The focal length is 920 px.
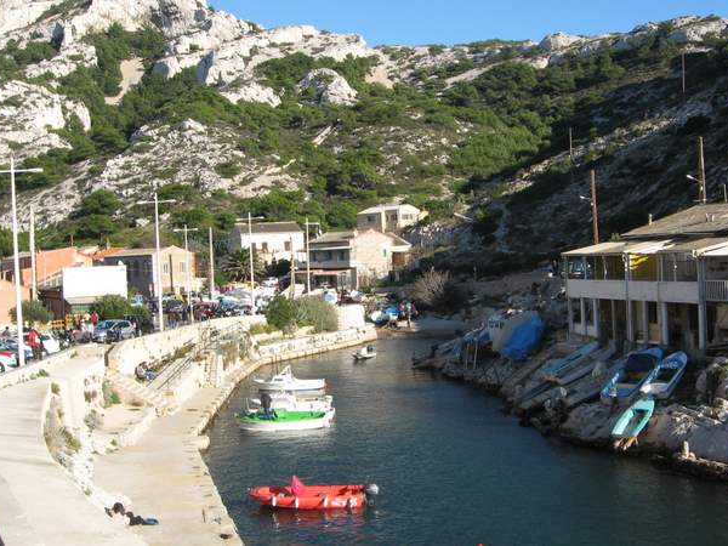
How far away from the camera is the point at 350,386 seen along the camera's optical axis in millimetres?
49621

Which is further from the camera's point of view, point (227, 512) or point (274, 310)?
point (274, 310)

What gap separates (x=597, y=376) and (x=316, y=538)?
17.0 metres

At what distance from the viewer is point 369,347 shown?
63755 millimetres

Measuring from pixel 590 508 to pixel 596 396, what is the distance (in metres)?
10.5

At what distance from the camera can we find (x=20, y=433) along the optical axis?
2091 centimetres

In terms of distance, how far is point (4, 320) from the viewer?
6359 centimetres

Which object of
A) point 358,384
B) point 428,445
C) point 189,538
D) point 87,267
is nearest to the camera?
point 189,538

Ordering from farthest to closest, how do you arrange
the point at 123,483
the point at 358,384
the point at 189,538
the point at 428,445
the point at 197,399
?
the point at 358,384, the point at 197,399, the point at 428,445, the point at 123,483, the point at 189,538

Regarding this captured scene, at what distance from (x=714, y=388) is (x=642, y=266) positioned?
10991 millimetres

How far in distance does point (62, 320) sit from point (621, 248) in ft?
133

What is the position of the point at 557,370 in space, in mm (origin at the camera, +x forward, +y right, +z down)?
(39692, 8315, 4198)

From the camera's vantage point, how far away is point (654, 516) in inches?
958

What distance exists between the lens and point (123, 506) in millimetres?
20349

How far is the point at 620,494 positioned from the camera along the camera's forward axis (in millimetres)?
26387

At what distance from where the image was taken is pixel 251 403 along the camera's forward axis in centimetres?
4009

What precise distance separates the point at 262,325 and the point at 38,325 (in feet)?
52.2

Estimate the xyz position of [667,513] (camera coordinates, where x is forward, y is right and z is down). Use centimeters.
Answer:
(2438, 801, 635)

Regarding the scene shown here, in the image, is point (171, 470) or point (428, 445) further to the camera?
point (428, 445)

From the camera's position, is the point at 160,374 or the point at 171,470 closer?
the point at 171,470

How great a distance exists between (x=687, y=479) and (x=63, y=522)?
19.5 metres

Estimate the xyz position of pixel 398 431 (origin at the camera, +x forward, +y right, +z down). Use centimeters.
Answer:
(3676, 138, 631)

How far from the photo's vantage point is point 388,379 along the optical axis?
51950 mm
